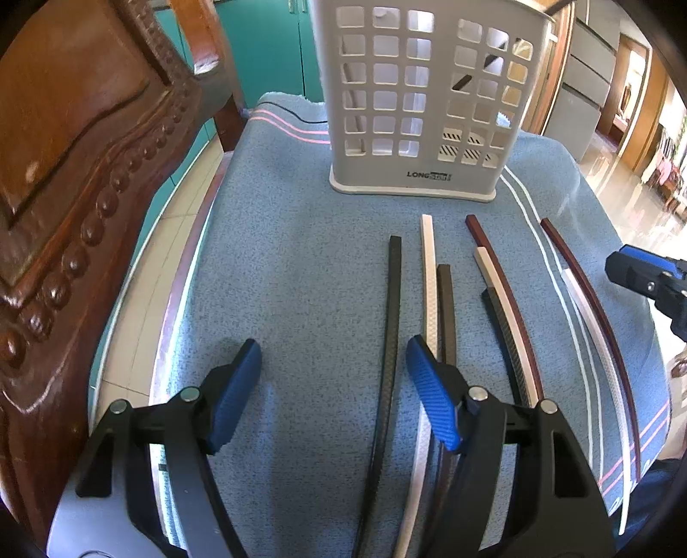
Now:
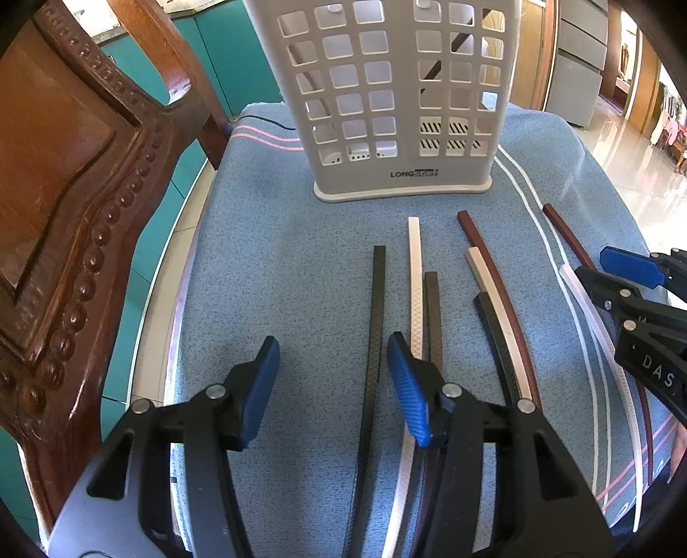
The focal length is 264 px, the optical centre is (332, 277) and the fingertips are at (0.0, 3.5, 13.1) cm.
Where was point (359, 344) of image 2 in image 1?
[376, 327]
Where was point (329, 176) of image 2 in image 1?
[349, 167]
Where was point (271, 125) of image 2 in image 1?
[289, 115]
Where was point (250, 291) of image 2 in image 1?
[263, 268]
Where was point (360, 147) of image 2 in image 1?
[385, 142]
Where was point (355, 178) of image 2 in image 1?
[373, 173]
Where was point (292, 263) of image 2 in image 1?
[307, 243]
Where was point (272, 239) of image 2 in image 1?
[288, 220]
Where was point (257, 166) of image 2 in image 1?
[277, 149]
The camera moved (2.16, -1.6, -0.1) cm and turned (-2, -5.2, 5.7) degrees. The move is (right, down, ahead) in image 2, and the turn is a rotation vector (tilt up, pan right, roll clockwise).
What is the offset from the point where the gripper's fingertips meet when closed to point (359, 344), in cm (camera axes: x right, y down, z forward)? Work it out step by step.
Match in image 1: (376, 327)
Lens distortion: small
Corrected for the turn = (376, 327) rotated by (2, 5.2, -5.7) degrees = (405, 313)
Disparity in x = 405 - 359 = 46 px
Pixels from centre = 405 - 332 = 73 px
Depth = (focal length * move right - pixels from centre * move ahead) / disparity = (264 * 2.16 - 73 * (-0.1)) / 46 = (570.24 - (-7.3)) / 46 = 577.54 / 46 = 12.6 cm
Right of the camera = (x - centre x) * depth / focal length = (359 - 332) * 12.6 / 264 = 1.3 cm
Down from the camera = (y - centre y) * depth / focal length = (344 - 277) * 12.6 / 264 = 3.2 cm
From the fingertips = (right, down, depth) - fingertips = (1.3, 3.2, 12.6) - (0.0, 3.5, 13.1) = (1.3, -0.3, -0.5) cm
Between the fingers? yes
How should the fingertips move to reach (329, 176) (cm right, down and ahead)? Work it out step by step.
Match in image 1: (349, 167)
Lens distortion: small
Corrected for the turn = (349, 167) rotated by (2, 5.2, -5.7) degrees = (362, 153)
Disparity in x = 362 - 329 = 33 px
Pixels from centre = 362 - 332 = 30 px
Depth = (focal length * move right - pixels from centre * move ahead) / disparity = (264 * 2.16 - 30 * (-0.1)) / 33 = (570.24 - (-3)) / 33 = 573.24 / 33 = 17.4 cm
Right of the camera ~ -0.2 cm
Down from the camera ~ -7.0 cm
From the fingertips = (right, down, depth) - fingertips = (-0.2, -7.0, 17.4) - (0.0, 3.5, 13.1) = (-0.2, -10.5, 4.3) cm
Between the fingers? no
